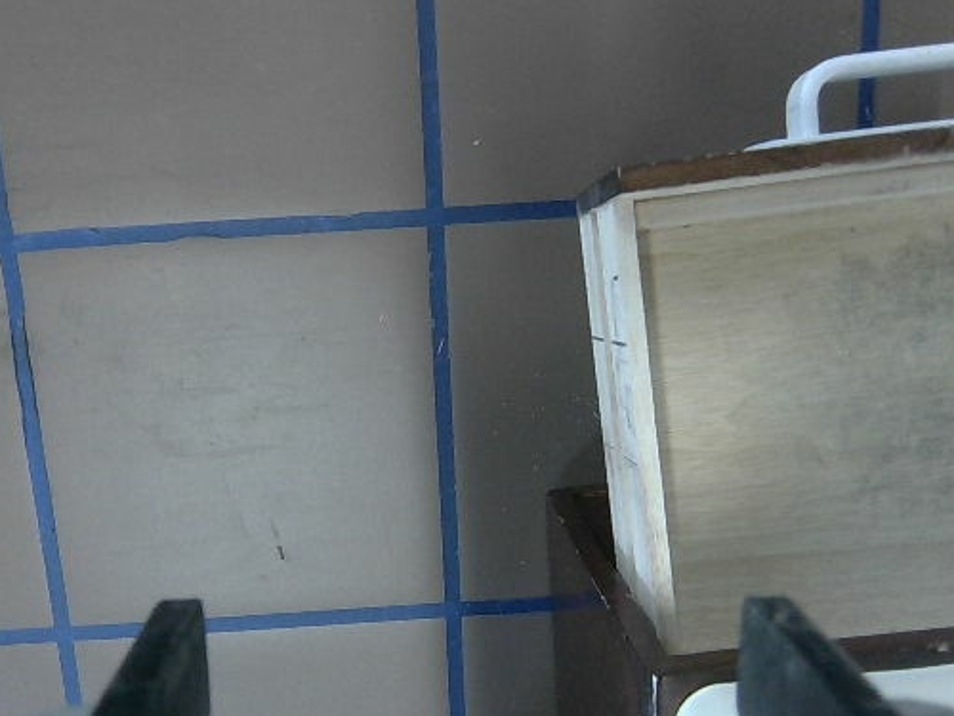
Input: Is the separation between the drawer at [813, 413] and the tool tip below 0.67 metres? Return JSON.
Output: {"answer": true}
